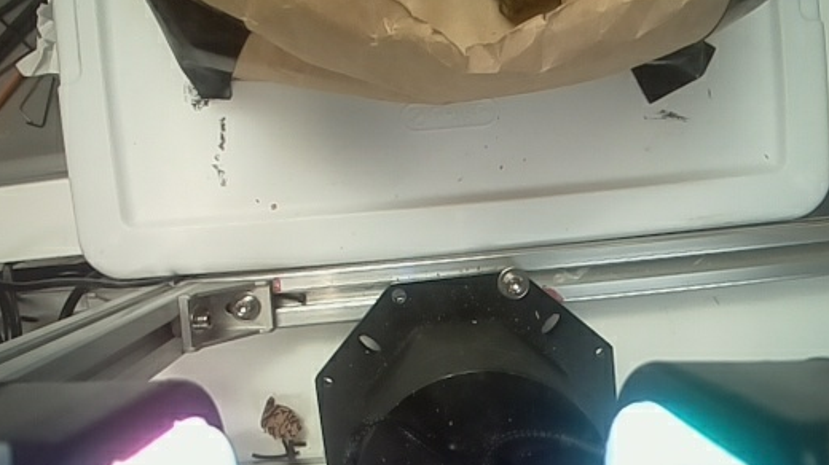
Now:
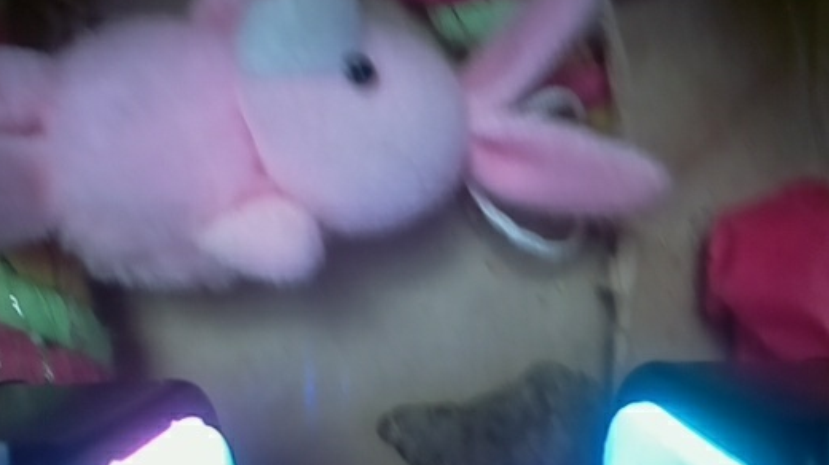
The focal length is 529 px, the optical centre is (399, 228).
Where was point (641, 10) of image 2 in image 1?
out of view
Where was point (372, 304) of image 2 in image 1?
out of view
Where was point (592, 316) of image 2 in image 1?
out of view
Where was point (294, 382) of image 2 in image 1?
out of view
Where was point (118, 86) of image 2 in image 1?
out of view
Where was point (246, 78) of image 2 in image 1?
out of view
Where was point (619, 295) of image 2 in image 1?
out of view
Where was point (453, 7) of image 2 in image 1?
out of view
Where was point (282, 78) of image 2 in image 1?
out of view
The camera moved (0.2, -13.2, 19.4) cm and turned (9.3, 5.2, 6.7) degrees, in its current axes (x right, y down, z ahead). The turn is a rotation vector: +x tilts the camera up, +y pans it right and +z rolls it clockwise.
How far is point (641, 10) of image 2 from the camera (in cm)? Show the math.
Match in image 1: out of view, so can't triangulate
Depth by eye ≈ 9.9 cm
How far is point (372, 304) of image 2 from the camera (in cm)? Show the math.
Match in image 1: out of view, so can't triangulate
Depth by eye ≈ 10.4 cm
